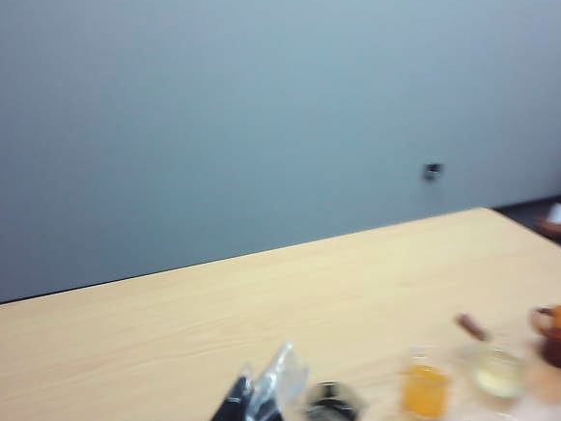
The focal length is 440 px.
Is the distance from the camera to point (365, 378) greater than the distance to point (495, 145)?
No
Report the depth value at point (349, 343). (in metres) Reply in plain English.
The distance between the lens and point (349, 343) is 0.60 meters.
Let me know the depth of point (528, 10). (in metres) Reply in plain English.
The camera sees point (528, 10) at a depth of 1.99 meters.
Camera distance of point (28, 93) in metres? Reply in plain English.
The z-distance from the camera to point (28, 93) is 1.40 meters.
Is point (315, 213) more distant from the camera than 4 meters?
No
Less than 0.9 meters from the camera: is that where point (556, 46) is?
No
